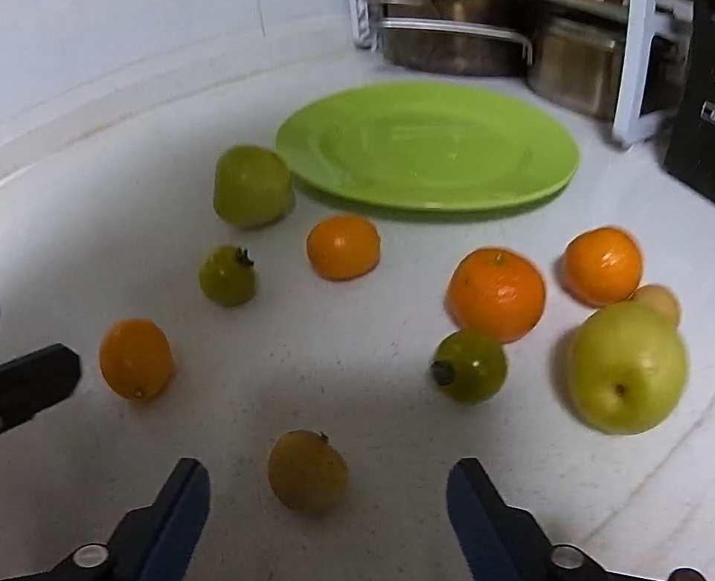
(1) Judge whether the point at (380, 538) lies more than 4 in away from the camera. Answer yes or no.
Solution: yes
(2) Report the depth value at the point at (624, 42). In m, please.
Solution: 0.323 m
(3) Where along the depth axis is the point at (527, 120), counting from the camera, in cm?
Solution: 34.3 cm
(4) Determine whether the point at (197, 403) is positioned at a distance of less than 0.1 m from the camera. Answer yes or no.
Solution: no
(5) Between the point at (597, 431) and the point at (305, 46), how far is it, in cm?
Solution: 56.9 cm
